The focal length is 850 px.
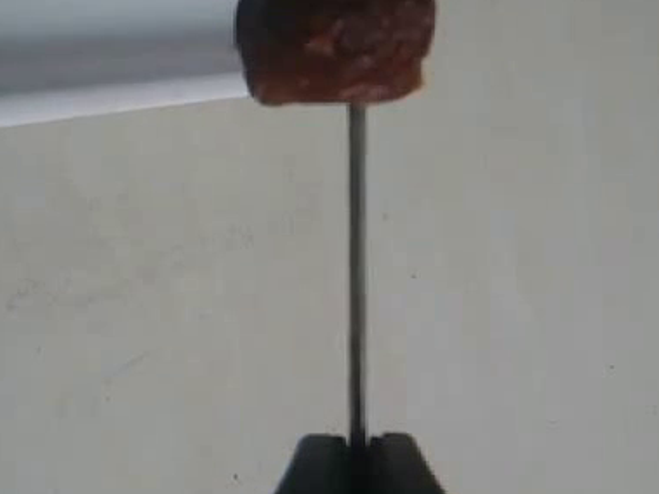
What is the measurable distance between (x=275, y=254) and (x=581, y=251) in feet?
0.46

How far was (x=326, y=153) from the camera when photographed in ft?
0.83

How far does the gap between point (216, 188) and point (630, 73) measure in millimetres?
194

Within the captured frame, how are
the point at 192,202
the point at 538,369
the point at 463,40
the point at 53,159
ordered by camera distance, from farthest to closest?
the point at 538,369 > the point at 463,40 > the point at 192,202 > the point at 53,159

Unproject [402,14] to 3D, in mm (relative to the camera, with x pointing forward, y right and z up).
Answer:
(102, 9, 27)

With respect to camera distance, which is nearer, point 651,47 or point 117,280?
point 117,280

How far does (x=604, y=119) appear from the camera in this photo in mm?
334

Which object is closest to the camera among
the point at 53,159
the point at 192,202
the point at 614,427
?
the point at 53,159

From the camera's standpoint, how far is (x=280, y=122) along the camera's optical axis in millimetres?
245

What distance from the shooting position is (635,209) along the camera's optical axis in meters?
0.35

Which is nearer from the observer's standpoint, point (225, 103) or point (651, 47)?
point (225, 103)

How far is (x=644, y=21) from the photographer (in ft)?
1.14

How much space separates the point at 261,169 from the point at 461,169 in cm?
7.9

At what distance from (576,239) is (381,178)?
0.326 ft

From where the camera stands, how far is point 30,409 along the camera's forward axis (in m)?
0.20

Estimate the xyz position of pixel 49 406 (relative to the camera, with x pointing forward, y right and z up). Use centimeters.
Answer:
(20.8, -6.7, -3.8)

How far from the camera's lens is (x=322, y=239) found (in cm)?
25.4

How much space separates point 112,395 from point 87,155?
60mm

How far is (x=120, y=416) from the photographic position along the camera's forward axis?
0.22m

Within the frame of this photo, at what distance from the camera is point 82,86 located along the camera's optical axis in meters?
0.21

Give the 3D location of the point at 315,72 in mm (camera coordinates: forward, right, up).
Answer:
(102, -2, 21)
